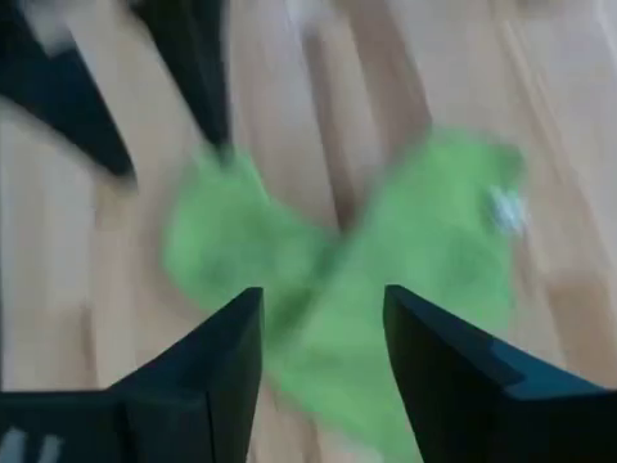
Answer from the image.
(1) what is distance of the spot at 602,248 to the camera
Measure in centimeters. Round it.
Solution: 30 cm
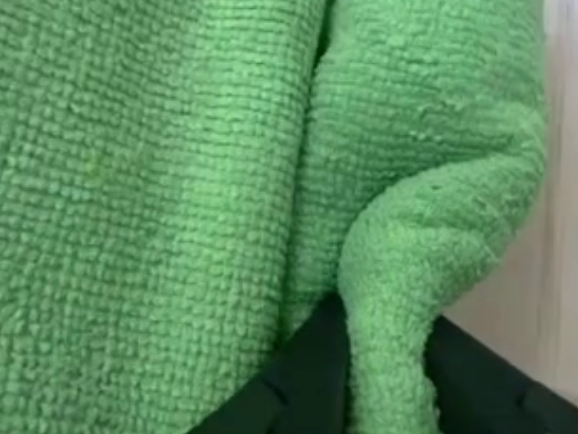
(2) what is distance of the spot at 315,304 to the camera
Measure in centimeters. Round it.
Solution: 10 cm
